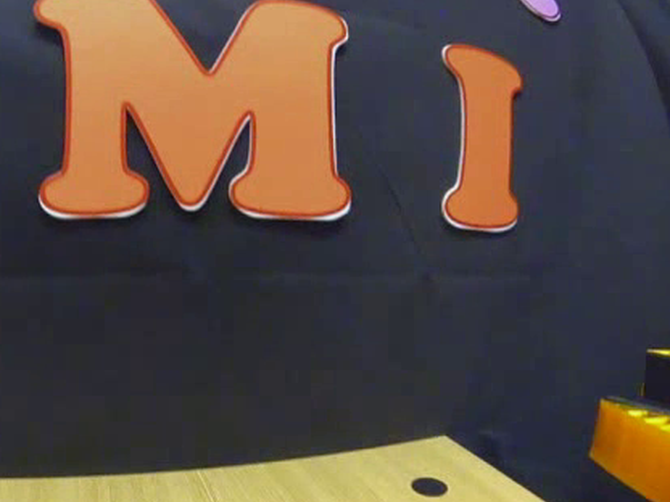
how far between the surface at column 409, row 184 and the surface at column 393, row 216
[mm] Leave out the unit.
54

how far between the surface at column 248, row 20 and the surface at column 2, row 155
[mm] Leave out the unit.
330

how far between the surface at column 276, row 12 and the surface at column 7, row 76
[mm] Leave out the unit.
319

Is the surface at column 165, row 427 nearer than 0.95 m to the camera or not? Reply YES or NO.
YES

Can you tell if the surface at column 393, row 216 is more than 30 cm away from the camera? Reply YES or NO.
YES

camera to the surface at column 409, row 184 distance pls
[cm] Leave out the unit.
66.5

